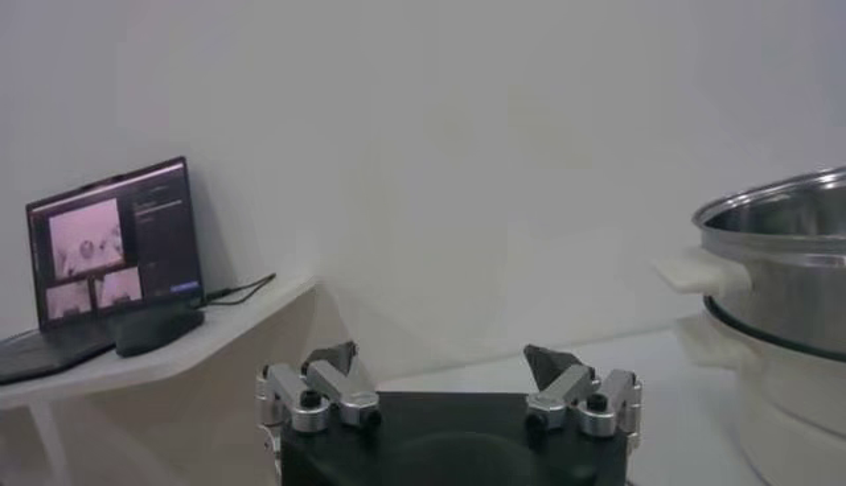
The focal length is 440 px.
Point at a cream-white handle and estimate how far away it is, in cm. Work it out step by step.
Location: (697, 272)
Edge pixels: (653, 267), (749, 275)
Size in pixels = √((749 - 653)² + (275 - 267)²) = 96 px
Physical size ≈ 7.0 cm
Depth = focal length × physical size / size in pixels = 440 × 7.0 / 96 = 32.1 cm
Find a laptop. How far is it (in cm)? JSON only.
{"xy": [113, 238], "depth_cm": 79.0}
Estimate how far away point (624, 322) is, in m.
0.676
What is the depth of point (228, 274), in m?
0.804
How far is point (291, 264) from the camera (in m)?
0.776
